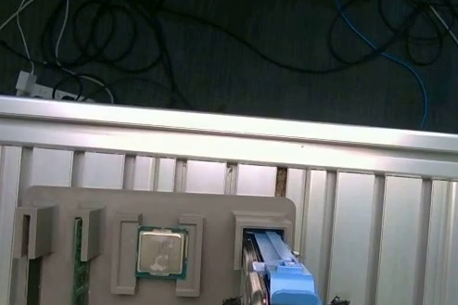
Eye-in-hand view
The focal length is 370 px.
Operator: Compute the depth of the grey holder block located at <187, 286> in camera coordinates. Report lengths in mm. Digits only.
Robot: 268
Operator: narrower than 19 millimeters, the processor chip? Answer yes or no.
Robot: no
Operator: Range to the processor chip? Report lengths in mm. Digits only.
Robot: 264
